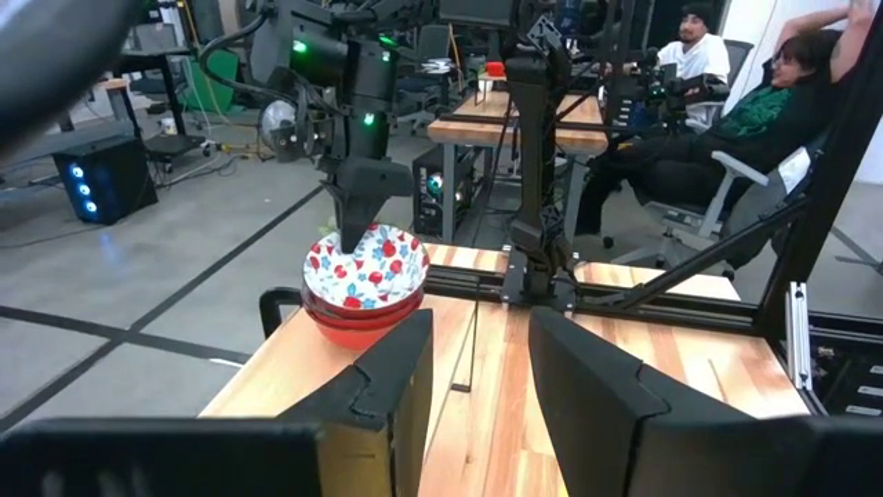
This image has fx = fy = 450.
- From the jaws, how far left or right is the top bowl located at (x=369, y=278)?
[A] right by 3.6 inches [B] left by 3.6 inches
- [B]
- if the hand moves 28 inches straight ahead, does it still fall short of the top bowl located at (x=369, y=278)
[A] No [B] Yes
- [A]
